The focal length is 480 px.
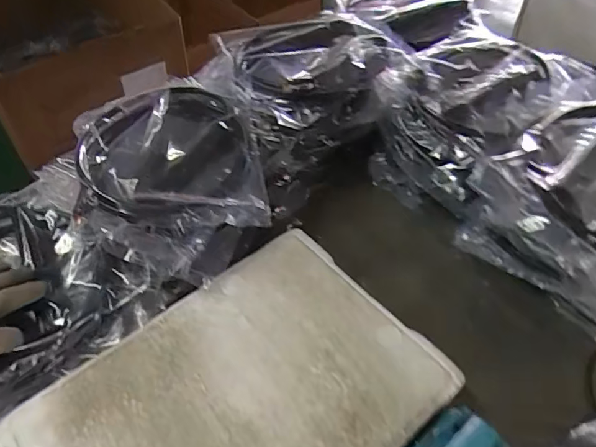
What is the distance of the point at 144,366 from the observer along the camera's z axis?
20.20 inches

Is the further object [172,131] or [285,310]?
[172,131]

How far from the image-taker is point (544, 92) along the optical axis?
0.702m

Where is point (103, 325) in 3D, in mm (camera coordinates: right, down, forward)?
(-225, 119, 556)

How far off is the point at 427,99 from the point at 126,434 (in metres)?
0.576

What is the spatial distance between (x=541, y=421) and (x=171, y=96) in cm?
64.0

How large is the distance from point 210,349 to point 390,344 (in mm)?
201

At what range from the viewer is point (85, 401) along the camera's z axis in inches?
19.28

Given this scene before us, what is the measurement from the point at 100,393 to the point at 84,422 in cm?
3.0

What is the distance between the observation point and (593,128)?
64.2 centimetres

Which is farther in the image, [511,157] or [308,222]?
[308,222]

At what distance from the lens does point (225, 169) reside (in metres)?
0.607

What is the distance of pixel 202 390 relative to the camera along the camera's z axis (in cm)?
49.8

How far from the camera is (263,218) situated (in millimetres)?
550

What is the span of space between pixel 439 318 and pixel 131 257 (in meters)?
0.424

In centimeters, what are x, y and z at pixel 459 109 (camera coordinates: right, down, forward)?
(23.0, -16.3, 68.3)

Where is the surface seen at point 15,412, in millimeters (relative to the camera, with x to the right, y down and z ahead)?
(-281, 188, 475)

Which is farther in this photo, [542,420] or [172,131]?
[172,131]

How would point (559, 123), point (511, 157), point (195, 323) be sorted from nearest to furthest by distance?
point (195, 323) < point (511, 157) < point (559, 123)

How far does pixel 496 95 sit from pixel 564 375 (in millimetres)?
399

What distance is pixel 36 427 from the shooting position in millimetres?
469

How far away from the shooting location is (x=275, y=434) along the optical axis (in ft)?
1.552

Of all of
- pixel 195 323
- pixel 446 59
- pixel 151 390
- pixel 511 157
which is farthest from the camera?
pixel 446 59
